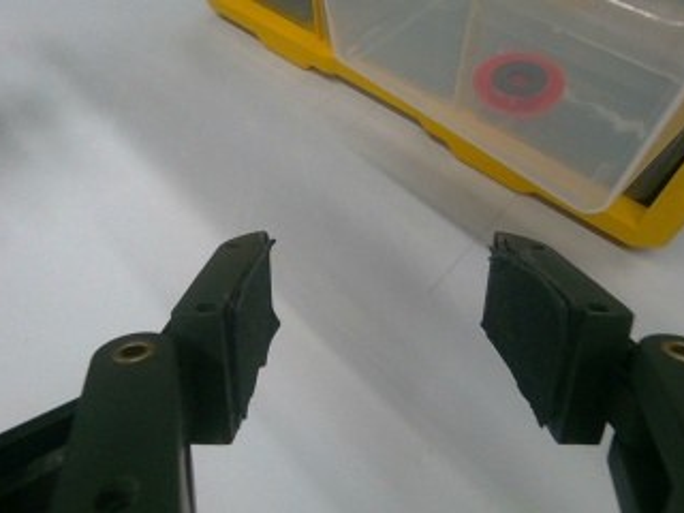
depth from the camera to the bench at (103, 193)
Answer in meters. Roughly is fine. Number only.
0.31
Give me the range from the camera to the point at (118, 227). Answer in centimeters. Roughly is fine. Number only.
29
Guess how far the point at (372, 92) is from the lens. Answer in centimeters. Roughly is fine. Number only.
32
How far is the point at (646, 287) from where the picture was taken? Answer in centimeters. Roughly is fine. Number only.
24
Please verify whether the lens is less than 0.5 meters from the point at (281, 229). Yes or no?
yes
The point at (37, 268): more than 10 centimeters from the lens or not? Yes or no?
yes
